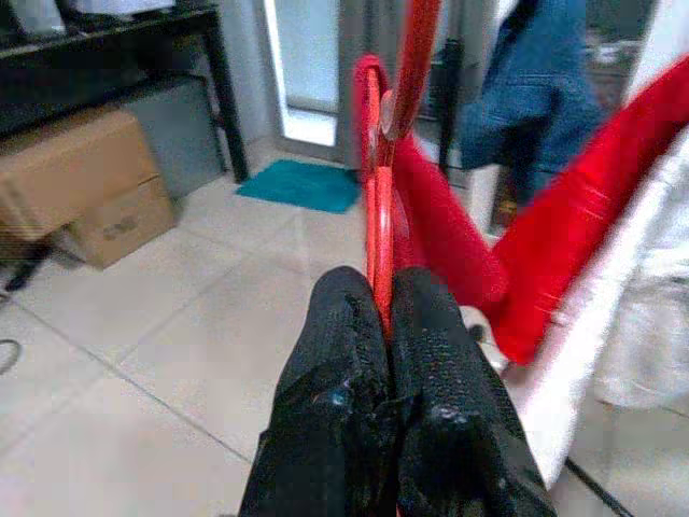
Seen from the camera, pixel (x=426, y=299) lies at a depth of 7.6 centimetres.
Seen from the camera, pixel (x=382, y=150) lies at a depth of 9.1 centimetres.
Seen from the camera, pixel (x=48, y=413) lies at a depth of 99.2 centimetres.
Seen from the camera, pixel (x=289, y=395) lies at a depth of 6.3 centimetres.
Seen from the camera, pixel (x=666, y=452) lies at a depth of 86.1 centimetres.
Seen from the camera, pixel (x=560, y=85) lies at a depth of 39.8 centimetres.
